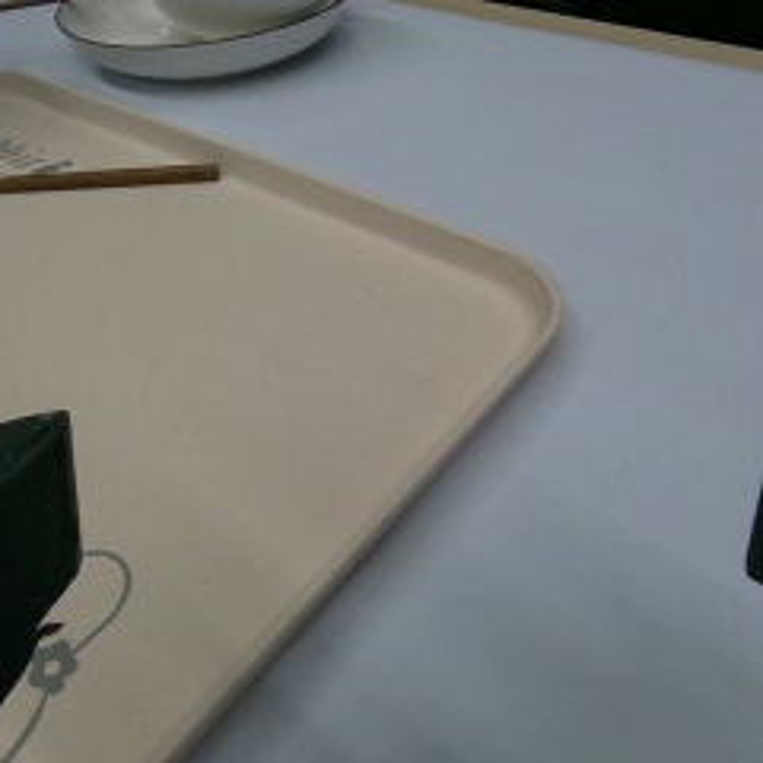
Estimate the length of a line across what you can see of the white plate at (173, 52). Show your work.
Real size: about 13.6 cm
Opposite edges: (71, 39), (319, 39)
Apparent size = 319 - 71 = 248 px
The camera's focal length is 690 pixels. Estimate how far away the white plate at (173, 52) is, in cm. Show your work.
Distance = focal length * real size / apparent size = 690 * 13.6 / 248 = 37.8 cm
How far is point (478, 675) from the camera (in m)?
0.151
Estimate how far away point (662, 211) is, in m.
0.268
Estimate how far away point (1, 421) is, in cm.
21.2
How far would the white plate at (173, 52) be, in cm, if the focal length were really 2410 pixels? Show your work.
Distance = focal length * real size / apparent size = 2410 * 13.6 / 248 = 132.2 cm
